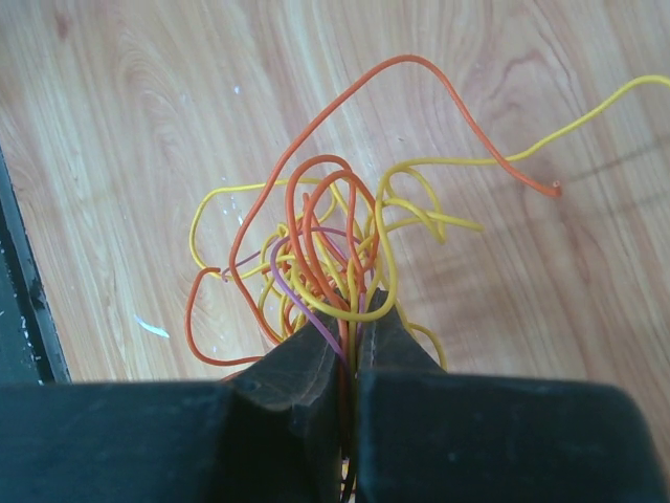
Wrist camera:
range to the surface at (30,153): 35.1 centimeters
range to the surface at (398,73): 19.3 centimeters
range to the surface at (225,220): 25.6 centimeters
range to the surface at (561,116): 16.0 centimeters
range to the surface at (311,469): 6.0 centimeters
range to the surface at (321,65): 21.2 centimeters
